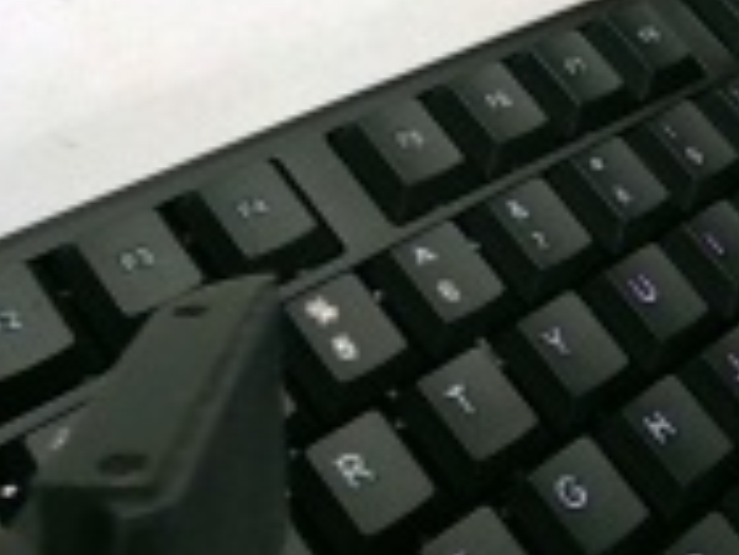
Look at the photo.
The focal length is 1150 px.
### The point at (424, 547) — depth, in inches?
5.8 inches

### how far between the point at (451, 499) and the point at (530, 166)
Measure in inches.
2.4 inches

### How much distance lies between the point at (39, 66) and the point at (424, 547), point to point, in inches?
4.3 inches

